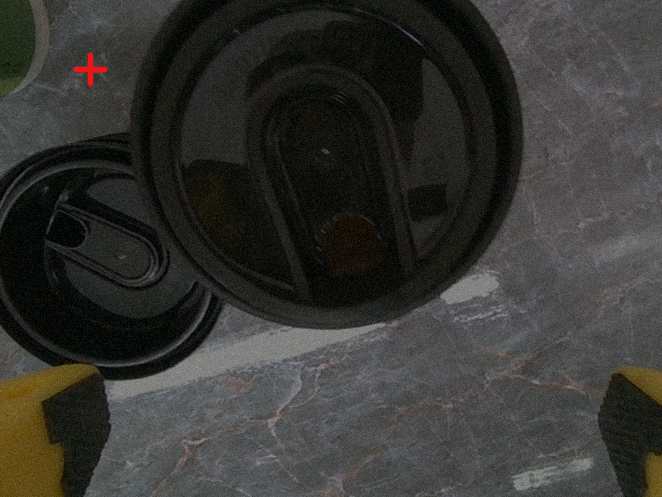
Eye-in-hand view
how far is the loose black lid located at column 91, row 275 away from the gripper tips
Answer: roughly 0.148 meters
